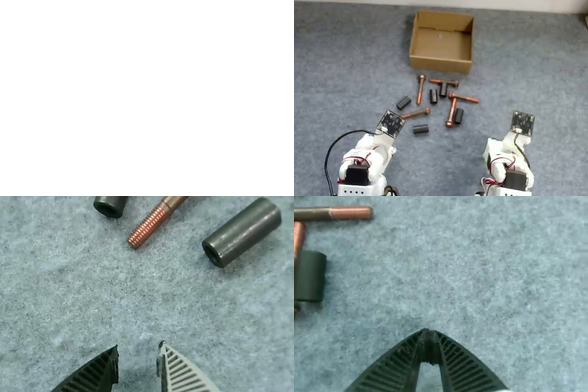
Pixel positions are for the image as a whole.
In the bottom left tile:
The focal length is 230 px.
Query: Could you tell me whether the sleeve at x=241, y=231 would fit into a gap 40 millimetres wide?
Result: yes
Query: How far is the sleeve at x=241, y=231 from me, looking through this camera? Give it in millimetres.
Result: about 114 millimetres
